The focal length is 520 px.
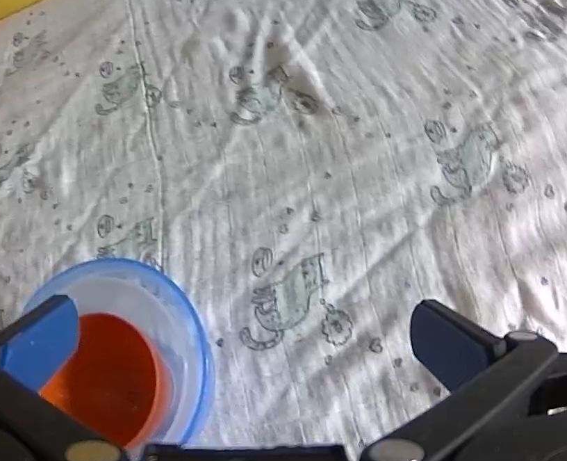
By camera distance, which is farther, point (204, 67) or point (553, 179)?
point (204, 67)

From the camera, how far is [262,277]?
0.826 feet

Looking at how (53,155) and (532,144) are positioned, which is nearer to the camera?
(532,144)

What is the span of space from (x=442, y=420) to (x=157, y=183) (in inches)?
9.95

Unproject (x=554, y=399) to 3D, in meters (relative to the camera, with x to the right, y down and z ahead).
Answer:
(0.050, 0.032, 0.082)

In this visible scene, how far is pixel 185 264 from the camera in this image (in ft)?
0.87

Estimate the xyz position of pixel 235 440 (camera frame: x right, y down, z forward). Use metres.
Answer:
(-0.020, 0.095, 0.219)

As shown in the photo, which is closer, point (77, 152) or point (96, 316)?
point (96, 316)

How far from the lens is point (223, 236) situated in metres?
0.27

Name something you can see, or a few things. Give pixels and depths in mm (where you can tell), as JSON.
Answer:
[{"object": "blue-rimmed bowl", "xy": [154, 283], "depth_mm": 216}, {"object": "orange bowl", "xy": [112, 373]}]

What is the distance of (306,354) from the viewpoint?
0.23 meters

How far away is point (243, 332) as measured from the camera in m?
0.24

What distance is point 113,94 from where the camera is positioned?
0.34 meters

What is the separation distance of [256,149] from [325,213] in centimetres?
6.0

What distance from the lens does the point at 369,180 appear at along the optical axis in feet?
0.86

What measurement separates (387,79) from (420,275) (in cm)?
12.2

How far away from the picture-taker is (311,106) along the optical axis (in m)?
0.29

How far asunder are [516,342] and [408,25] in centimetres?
26.3
